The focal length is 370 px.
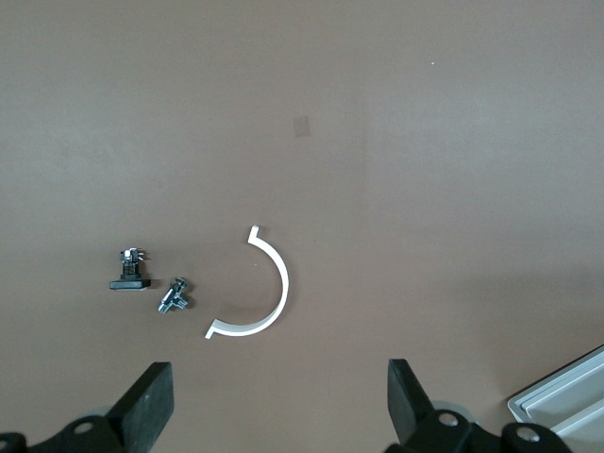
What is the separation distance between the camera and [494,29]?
534 mm

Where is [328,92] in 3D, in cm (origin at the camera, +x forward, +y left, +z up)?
(54.7, -3.6, 20.8)

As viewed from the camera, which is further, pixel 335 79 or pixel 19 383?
pixel 19 383

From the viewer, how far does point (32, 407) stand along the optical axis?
0.615m

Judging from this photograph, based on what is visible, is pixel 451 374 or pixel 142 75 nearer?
pixel 142 75

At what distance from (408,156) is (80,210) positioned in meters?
0.518

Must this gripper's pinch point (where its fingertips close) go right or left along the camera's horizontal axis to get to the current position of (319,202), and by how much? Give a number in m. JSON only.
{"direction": "right", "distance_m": 0.033}

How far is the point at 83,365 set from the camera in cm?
60.6

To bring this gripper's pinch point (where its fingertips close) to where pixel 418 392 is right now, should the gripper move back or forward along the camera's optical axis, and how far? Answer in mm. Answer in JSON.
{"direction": "back", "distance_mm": 43}

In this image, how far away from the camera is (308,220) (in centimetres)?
57.3

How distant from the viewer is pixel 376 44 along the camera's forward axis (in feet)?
1.764

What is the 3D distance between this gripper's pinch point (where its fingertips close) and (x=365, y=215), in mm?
430

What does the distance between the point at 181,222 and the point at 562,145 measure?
23.70 inches

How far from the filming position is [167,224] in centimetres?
57.5

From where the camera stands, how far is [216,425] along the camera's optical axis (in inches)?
24.43

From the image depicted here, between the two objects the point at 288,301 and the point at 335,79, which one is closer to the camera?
the point at 335,79

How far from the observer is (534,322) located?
59.5 cm

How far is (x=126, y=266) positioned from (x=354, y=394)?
0.425 meters

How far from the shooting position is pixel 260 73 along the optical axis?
1.783 feet

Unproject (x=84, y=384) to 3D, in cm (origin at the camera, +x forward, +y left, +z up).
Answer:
(61.0, 37.1, -25.9)

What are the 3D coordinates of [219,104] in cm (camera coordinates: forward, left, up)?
(55.0, 12.9, 19.1)

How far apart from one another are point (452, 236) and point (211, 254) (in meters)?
0.382

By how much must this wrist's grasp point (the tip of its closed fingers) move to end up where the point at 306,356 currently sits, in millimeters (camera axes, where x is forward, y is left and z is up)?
(439, -12, -145)

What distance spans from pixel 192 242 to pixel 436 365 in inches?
17.67

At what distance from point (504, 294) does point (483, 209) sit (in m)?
0.145
